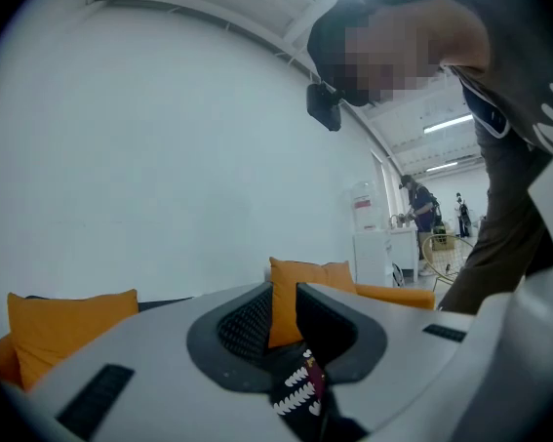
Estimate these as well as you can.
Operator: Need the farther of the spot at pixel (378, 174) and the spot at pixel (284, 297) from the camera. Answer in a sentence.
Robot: The spot at pixel (378, 174) is the more distant one.
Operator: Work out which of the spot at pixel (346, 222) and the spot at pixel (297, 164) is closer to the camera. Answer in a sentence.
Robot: I'd say the spot at pixel (297, 164).
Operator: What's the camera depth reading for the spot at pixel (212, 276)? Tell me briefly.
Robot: Estimated at 22.2 inches.
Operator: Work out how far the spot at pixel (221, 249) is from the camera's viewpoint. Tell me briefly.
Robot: Looks like 23.8 inches.
